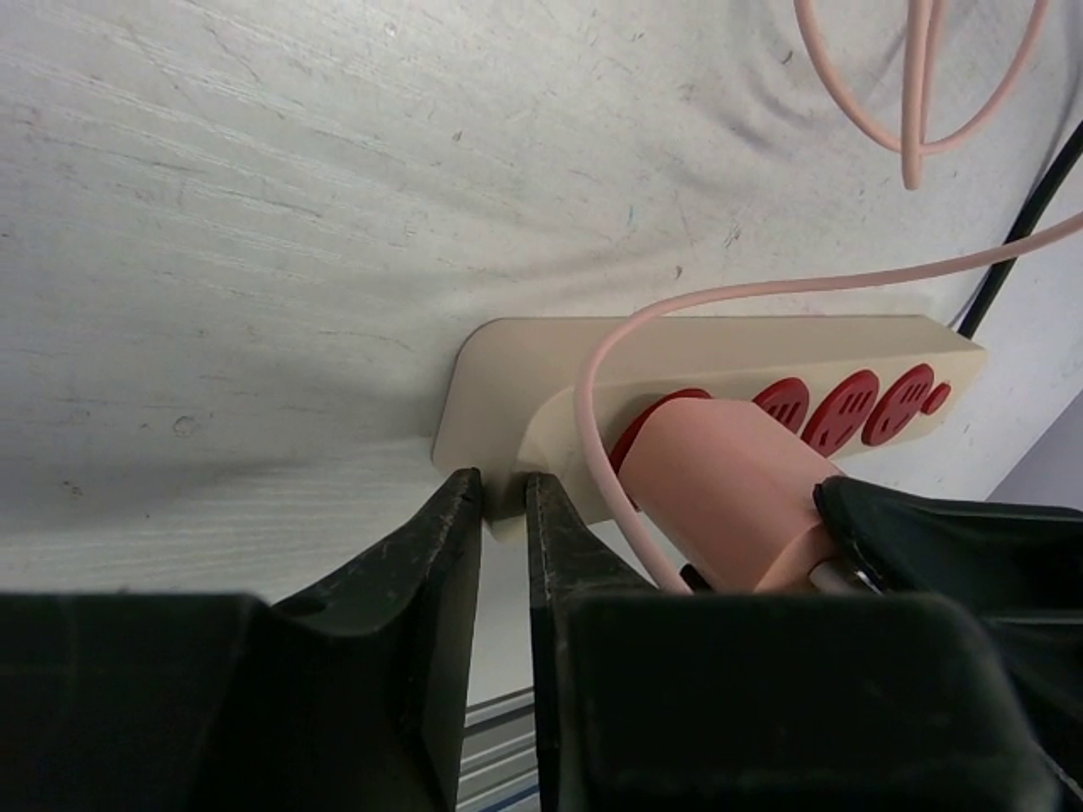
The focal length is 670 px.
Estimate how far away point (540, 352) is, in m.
0.146
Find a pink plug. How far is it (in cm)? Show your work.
Position in the image: (723, 477)
Edges: (641, 421), (820, 563)
Span in pixels = sqrt((820 - 641)^2 + (563 - 421)^2) = 228 px
True span: about 4.9 cm
Distance = focal length * true span / span in pixels = 670 * 4.9 / 228 = 14.4 cm
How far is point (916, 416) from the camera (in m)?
0.272
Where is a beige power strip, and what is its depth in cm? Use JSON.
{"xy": [510, 422], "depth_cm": 14.1}
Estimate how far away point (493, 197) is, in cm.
13.3
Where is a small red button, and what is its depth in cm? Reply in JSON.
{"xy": [941, 393], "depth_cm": 26.9}
